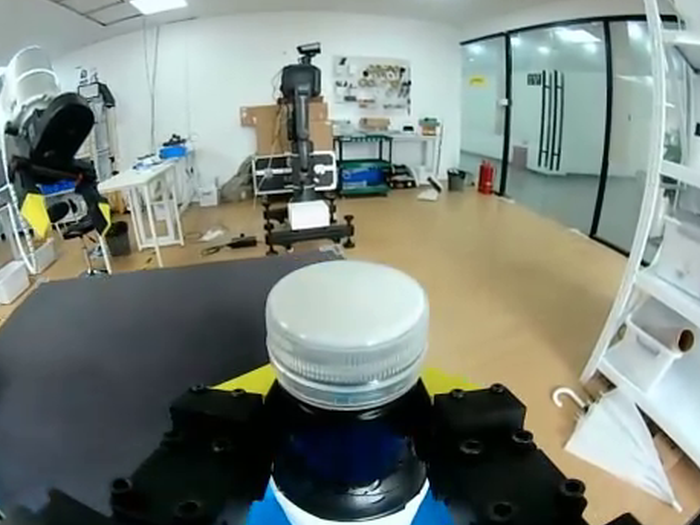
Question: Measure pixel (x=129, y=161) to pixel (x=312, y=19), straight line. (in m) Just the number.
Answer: 3.07

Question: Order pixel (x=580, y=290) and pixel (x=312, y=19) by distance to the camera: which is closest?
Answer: pixel (x=580, y=290)

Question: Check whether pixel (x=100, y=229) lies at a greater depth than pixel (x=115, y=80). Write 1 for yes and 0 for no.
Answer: 0

